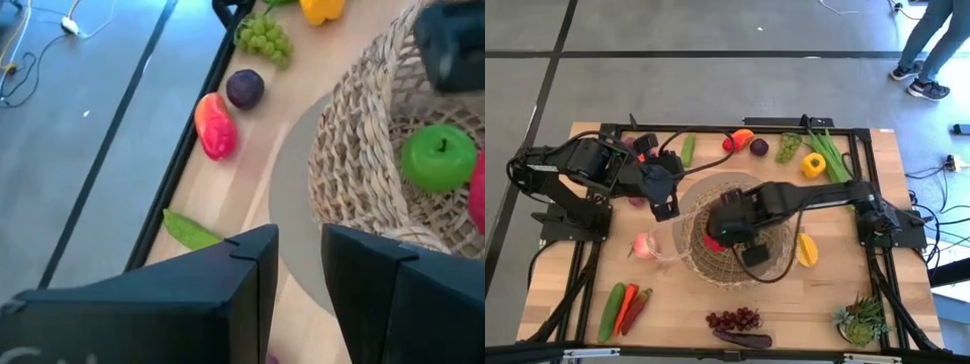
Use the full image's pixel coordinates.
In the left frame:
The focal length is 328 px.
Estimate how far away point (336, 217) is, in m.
0.294
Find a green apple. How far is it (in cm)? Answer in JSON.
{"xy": [438, 157], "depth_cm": 35.7}
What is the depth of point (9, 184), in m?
2.054
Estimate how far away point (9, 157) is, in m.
2.133
